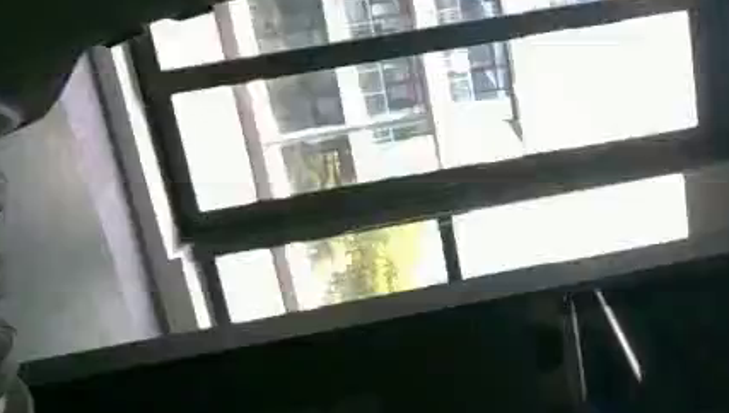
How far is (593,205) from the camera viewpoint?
2682 millimetres

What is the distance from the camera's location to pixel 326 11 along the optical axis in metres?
2.739

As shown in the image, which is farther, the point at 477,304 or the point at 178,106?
the point at 178,106

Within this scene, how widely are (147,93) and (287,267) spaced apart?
0.853 m

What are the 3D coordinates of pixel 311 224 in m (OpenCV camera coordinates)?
(-0.188, 0.063, 2.928)

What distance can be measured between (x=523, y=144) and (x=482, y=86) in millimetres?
275

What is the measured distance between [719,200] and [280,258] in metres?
1.716

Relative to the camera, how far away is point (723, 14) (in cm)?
242.3

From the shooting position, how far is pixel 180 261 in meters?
2.886

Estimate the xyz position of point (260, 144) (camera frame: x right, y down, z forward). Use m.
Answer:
(-0.387, -0.247, 2.946)

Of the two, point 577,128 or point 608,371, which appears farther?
point 577,128

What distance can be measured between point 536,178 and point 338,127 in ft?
2.574

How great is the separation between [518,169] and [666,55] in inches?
27.94

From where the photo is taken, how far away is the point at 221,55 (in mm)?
2860

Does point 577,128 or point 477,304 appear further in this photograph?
point 577,128

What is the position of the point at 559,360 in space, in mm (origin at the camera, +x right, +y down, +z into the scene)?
(131, 104, 487)

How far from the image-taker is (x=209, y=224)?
3050 mm

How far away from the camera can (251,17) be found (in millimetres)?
2792

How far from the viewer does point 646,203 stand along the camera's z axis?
2.635 m

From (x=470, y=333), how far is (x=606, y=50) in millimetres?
2346

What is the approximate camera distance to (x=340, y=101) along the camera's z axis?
2.840 m
